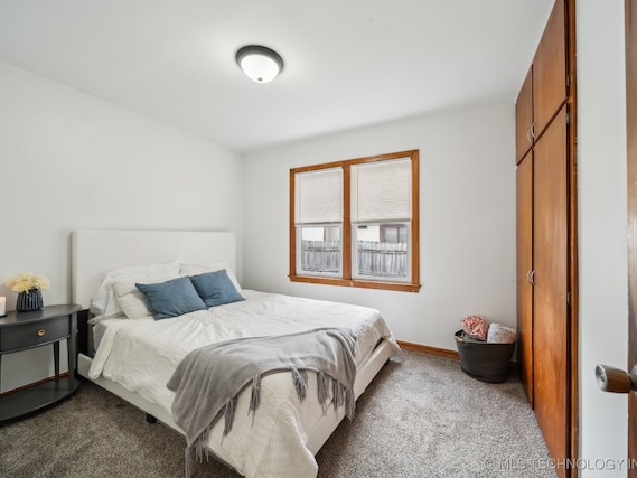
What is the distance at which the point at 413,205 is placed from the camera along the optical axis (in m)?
2.96

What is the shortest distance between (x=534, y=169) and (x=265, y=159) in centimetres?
330

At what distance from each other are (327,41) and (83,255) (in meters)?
2.71

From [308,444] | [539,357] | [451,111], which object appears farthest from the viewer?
[451,111]

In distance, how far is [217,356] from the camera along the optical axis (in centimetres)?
156

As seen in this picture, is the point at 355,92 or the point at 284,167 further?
the point at 284,167

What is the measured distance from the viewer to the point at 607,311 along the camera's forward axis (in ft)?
3.14

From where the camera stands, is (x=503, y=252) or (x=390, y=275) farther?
(x=390, y=275)

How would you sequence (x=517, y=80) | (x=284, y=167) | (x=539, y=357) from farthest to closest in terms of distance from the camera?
(x=284, y=167) > (x=517, y=80) > (x=539, y=357)

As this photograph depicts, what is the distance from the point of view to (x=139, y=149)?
2980 millimetres

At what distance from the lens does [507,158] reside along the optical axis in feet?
8.22

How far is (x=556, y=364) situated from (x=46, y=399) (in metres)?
3.44

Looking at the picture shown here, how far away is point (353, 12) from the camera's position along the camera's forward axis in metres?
1.59

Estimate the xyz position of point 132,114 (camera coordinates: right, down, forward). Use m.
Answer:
(-1.97, -1.33, 2.91)

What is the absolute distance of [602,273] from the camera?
99 centimetres

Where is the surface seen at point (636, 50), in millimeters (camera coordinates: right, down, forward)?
(683, -404, 537)

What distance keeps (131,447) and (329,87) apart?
3007 millimetres

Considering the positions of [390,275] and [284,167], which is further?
[284,167]

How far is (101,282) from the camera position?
2545 millimetres

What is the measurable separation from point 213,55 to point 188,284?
1987mm

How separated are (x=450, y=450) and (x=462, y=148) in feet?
8.54

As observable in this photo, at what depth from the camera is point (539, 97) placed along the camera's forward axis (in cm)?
170

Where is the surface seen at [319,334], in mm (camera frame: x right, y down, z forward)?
(14, 674, 1877)
